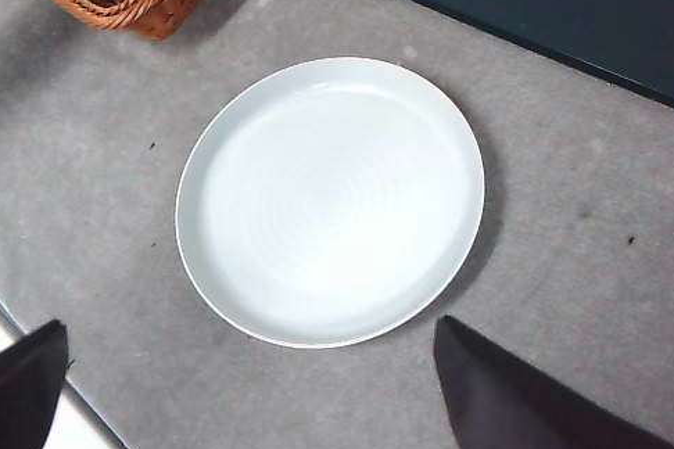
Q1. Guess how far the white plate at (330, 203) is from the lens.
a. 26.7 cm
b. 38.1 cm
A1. b

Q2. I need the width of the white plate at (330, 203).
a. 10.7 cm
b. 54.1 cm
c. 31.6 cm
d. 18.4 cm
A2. d

